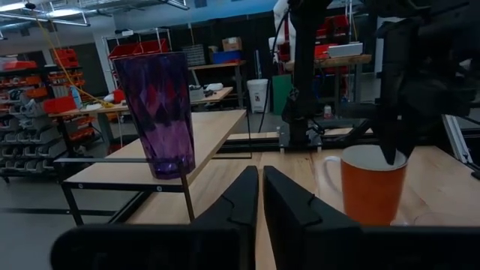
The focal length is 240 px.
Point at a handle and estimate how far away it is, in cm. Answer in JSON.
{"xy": [331, 158], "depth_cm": 64.9}
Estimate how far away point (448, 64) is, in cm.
31.1
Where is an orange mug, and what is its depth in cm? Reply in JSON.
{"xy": [382, 190], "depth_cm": 33.9}
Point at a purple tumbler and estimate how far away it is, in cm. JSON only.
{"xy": [154, 73], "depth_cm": 27.4}
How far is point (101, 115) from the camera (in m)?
3.153
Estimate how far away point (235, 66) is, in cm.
391.5
